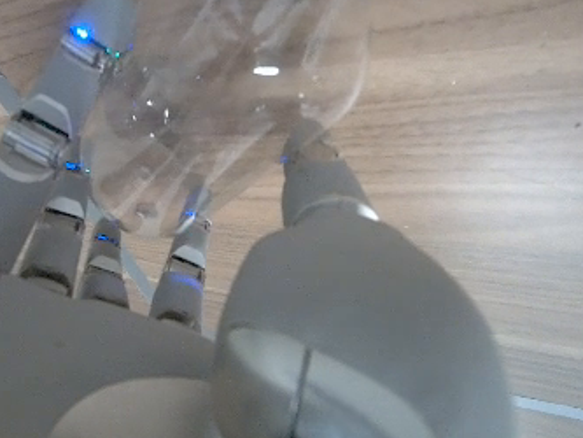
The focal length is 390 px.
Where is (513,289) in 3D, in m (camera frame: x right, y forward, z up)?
(0.104, 0.231, -0.032)

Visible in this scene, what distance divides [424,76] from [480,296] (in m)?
0.135

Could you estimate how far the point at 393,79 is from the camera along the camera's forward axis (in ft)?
0.496

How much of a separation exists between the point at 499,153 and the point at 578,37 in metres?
0.042

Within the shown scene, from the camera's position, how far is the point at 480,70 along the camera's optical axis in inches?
5.74

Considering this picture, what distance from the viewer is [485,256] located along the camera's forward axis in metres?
0.215

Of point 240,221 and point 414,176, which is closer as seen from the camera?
point 414,176

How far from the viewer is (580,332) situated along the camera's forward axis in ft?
0.810

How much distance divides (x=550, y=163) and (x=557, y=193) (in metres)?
0.016

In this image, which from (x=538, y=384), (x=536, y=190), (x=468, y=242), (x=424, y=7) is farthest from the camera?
(x=538, y=384)

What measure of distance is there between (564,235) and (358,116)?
0.099 metres

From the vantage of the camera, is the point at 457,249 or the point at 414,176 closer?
the point at 414,176

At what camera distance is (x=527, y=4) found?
0.130 meters

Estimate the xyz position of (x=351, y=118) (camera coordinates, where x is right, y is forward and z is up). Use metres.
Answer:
(0.021, 0.165, 0.037)

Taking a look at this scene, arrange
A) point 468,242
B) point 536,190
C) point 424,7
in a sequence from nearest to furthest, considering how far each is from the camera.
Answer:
point 424,7 < point 536,190 < point 468,242

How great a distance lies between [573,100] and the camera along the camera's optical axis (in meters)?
0.151

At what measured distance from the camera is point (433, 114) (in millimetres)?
160

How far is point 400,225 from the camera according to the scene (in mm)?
208

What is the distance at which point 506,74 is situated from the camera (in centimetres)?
14.6

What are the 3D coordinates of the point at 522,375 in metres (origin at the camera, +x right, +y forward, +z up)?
(0.138, 0.298, -0.091)

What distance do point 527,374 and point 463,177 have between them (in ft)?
0.563
